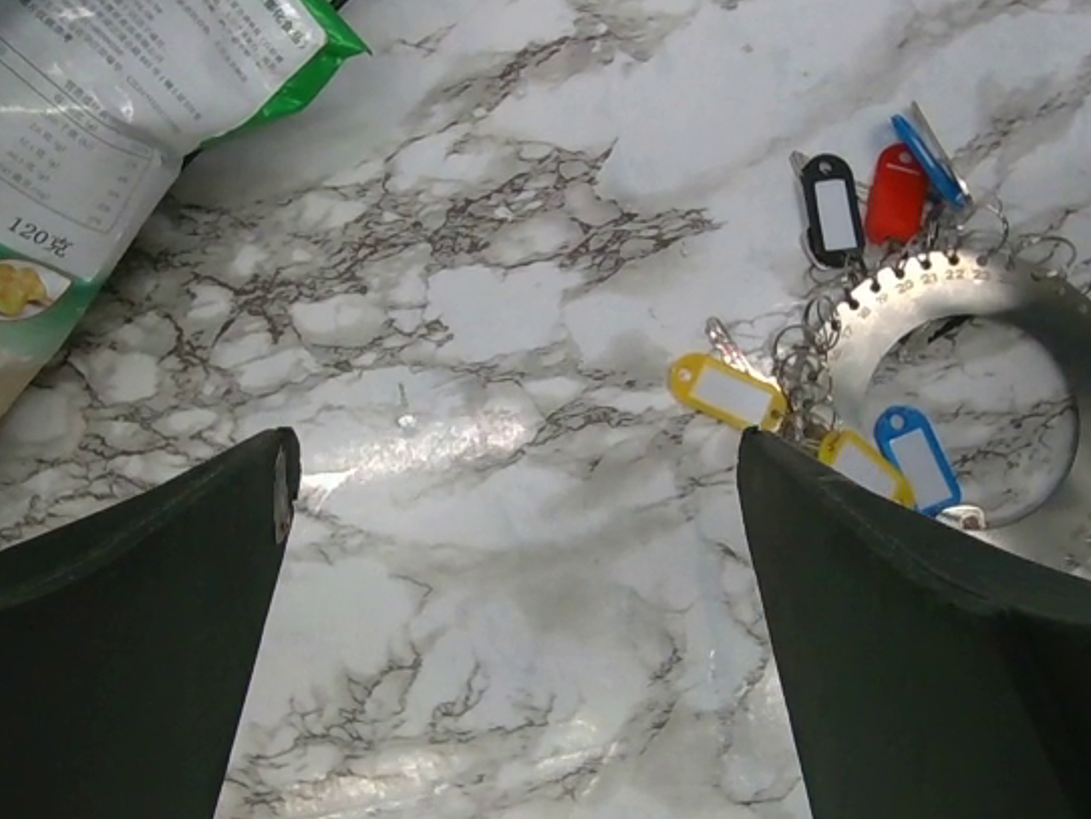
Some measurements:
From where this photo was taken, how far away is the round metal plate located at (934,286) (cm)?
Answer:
31.8 cm
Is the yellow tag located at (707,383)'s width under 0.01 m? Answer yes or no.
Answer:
no
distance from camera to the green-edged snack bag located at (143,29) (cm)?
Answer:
25.2 cm
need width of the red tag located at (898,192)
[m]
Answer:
0.023 m
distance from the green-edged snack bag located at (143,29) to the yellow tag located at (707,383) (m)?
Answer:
0.239 m
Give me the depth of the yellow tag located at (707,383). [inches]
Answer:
12.7 in
